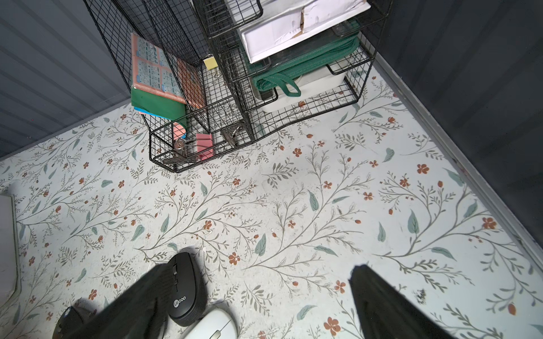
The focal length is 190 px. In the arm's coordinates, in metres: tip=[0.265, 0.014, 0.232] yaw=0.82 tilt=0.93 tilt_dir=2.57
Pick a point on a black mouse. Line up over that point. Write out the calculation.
Black mouse: pixel (189, 295)
Where the gripper would land: (299, 268)
Gap right in the picture ≈ -0.166 m
Gap up in the picture ≈ -0.037 m
Picture right, in the arm's axes = (cos(yaw), sin(yaw)) = (cos(0.82), sin(0.82)) = (0.682, 0.731)
Picture up, in the arm's axes = (-sin(yaw), cos(yaw)) = (-0.731, 0.682)
Move = gap right × picture right + gap up × picture up = -0.166 × (0.682, 0.731) + (-0.037) × (-0.731, 0.682) = (-0.086, -0.147) m
Goal = tip + move = (0.265, 0.014) + (-0.086, -0.147) = (0.179, -0.133) m
Length of the move = √((-0.086)² + (-0.147)²) = 0.170 m
Lined up before the move (within 0.02 m)? 0.170 ≥ 0.02, so no
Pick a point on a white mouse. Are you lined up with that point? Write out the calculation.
White mouse: pixel (215, 326)
Where the gripper would land: (299, 268)
Gap right in the picture ≈ -0.121 m
Gap up in the picture ≈ -0.071 m
Picture right, in the arm's axes = (cos(yaw), sin(yaw)) = (cos(0.82), sin(0.82)) = (0.682, 0.731)
Picture up, in the arm's axes = (-sin(yaw), cos(yaw)) = (-0.731, 0.682)
Move = gap right × picture right + gap up × picture up = -0.121 × (0.682, 0.731) + (-0.071) × (-0.731, 0.682) = (-0.031, -0.137) m
Goal = tip + move = (0.265, 0.014) + (-0.031, -0.137) = (0.234, -0.123) m
Length of the move = √((-0.031)² + (-0.137)²) = 0.140 m
Lined up (within 0.02 m)? 0.140 ≥ 0.02, so no
